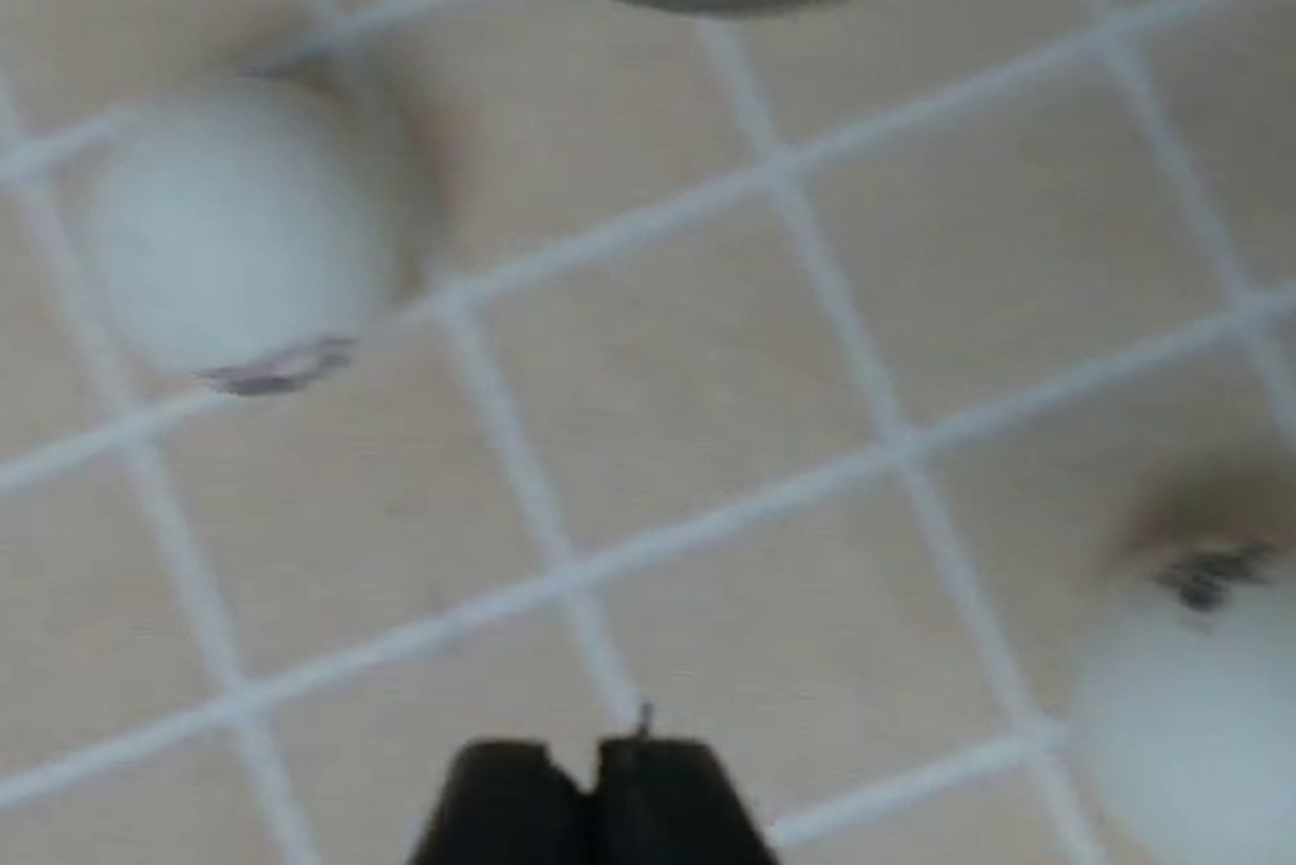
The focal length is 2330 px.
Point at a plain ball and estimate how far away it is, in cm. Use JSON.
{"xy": [246, 215], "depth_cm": 27.4}
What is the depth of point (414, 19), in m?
0.312
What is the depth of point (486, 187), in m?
0.309
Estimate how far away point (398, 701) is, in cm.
30.4
